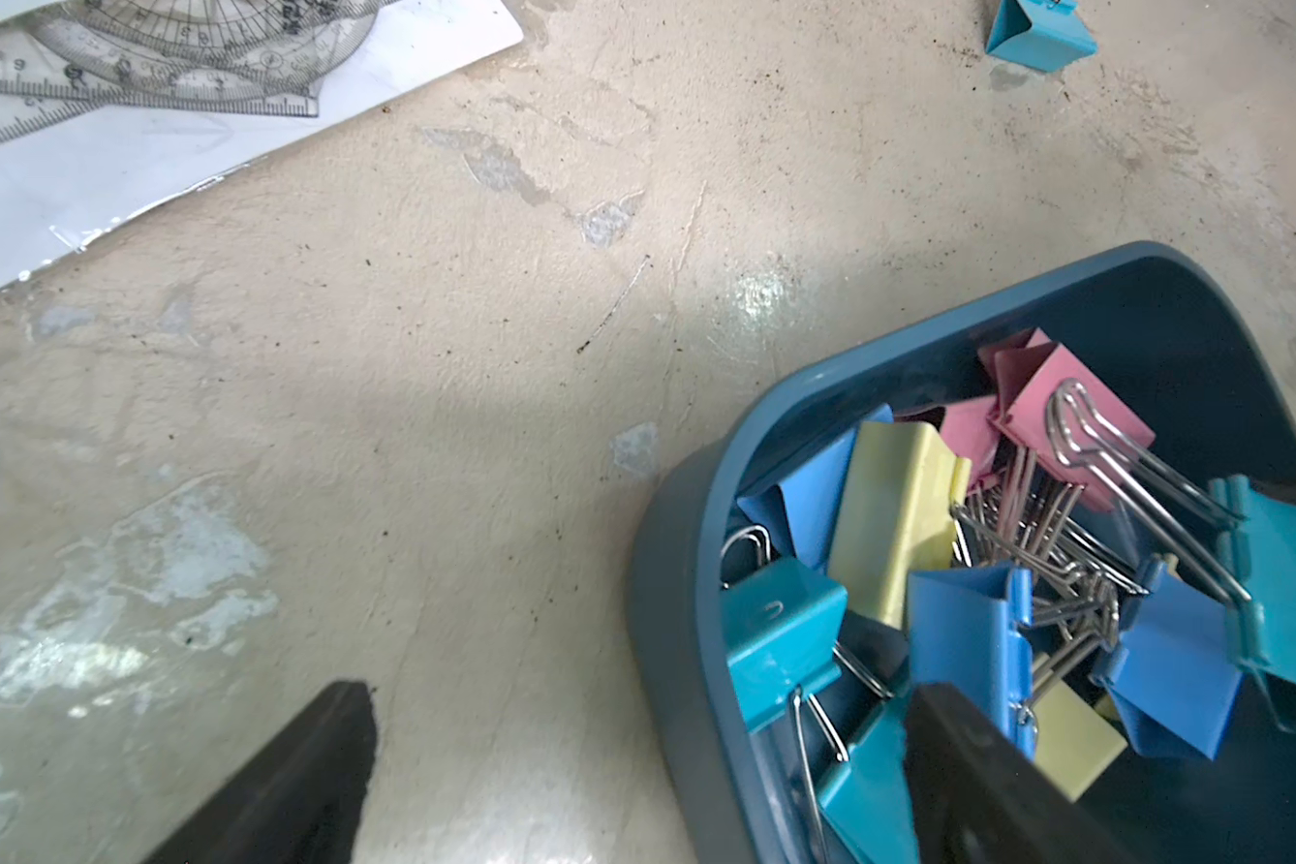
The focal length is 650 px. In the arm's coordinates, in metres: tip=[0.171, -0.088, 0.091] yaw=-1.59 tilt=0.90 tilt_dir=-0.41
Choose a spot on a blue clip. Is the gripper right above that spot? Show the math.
Blue clip: pixel (971, 606)
Where the gripper would land: (527, 668)
Offset right in the image: about 0.092 m
Offset up in the image: about 0.012 m
Image right, in the arm's axes = (cos(yaw), sin(yaw)) = (cos(-1.59), sin(-1.59)) = (-0.019, -1.000)
Image up, in the arm's axes = (-sin(yaw), cos(yaw)) = (1.000, -0.019)
Move = offset right * image right + offset up * image up = 0.092 * (-0.019, -1.000) + 0.012 * (1.000, -0.019) = (0.010, -0.092) m
Goal = tip + move = (0.171, -0.088) + (0.010, -0.092) = (0.181, -0.180) m
Distance to move = sqrt(0.010^2 + (-0.092)^2) = 0.093 m
Lined up (within 0.02 m)? 0.093 >= 0.02, so no
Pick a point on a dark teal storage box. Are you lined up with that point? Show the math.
Dark teal storage box: pixel (1242, 824)
Where the gripper would land: (527, 668)
Offset right in the image: about 0.197 m
Offset up in the image: about -0.043 m
Image right, in the arm's axes = (cos(yaw), sin(yaw)) = (cos(-1.59), sin(-1.59)) = (-0.019, -1.000)
Image up, in the arm's axes = (-sin(yaw), cos(yaw)) = (1.000, -0.019)
Move = offset right * image right + offset up * image up = 0.197 * (-0.019, -1.000) + (-0.043) * (1.000, -0.019) = (-0.047, -0.196) m
Goal = tip + move = (0.171, -0.088) + (-0.047, -0.196) = (0.124, -0.284) m
Distance to move = sqrt((-0.047)^2 + (-0.196)^2) = 0.202 m
Lined up (within 0.02 m)? 0.202 >= 0.02, so no
